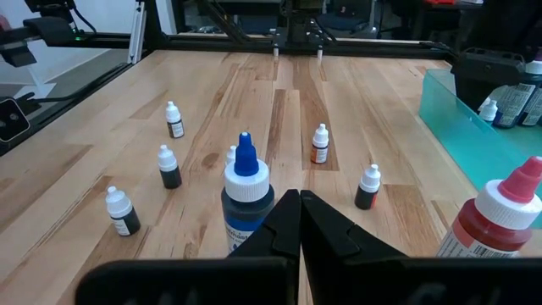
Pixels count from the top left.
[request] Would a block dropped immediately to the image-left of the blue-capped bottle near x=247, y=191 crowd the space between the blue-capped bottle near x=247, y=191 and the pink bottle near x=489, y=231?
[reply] no
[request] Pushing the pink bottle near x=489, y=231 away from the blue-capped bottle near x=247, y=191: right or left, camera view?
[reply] right
